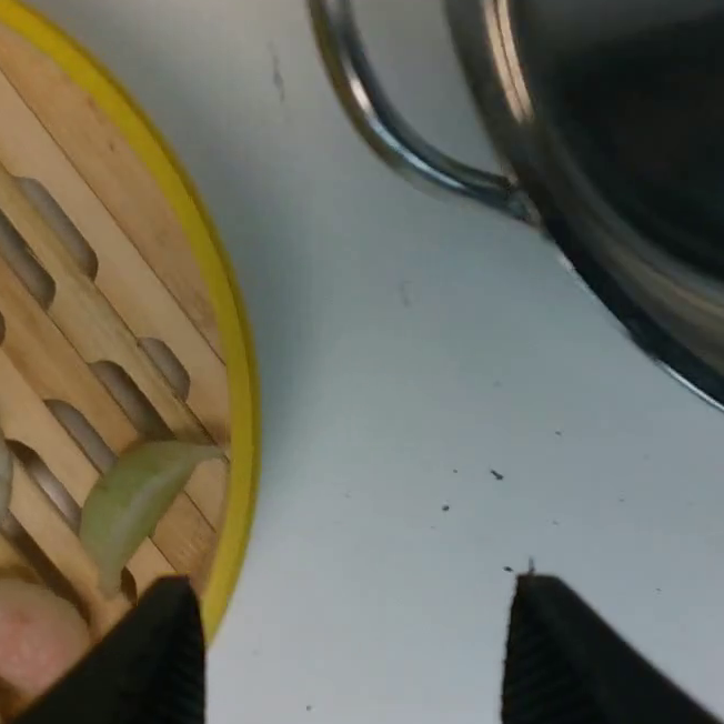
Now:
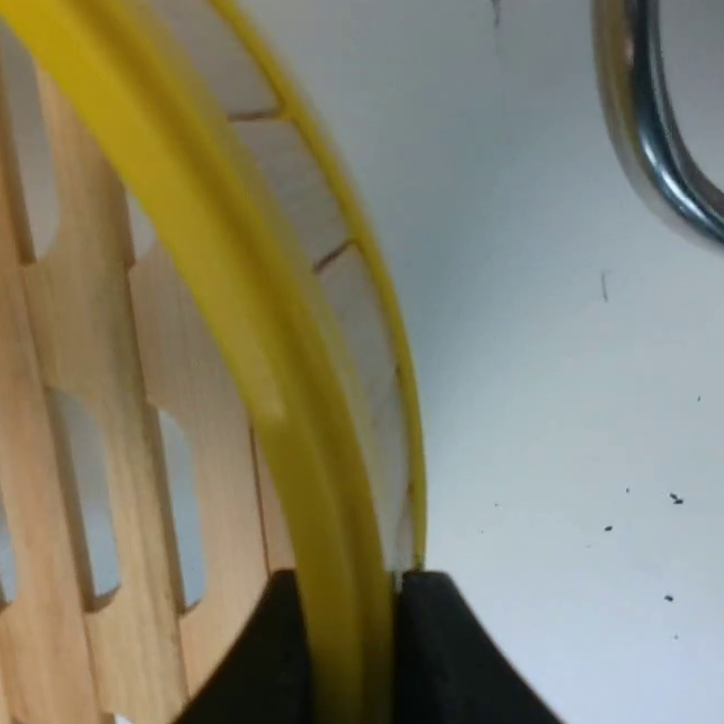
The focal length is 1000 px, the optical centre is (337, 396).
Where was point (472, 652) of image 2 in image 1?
on the gripper
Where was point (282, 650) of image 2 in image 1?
on the gripper
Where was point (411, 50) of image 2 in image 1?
[204, 134]
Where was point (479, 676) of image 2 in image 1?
on the gripper
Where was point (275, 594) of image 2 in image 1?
on the gripper
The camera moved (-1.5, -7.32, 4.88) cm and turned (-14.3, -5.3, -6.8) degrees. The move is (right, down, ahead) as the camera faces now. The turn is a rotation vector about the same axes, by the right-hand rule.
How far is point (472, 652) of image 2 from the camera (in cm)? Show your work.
Match in image 1: it moves with the camera, so can't triangulate
Depth by eye ≈ 9.4 cm
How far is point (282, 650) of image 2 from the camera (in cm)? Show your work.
Match in image 1: it moves with the camera, so can't triangulate
Depth by eye ≈ 9.4 cm
